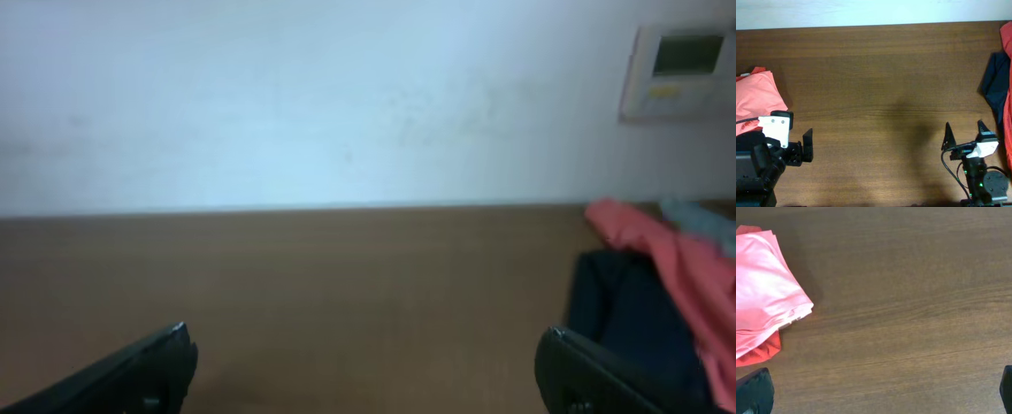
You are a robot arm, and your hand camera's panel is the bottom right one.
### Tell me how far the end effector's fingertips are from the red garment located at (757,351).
about 31.8 centimeters

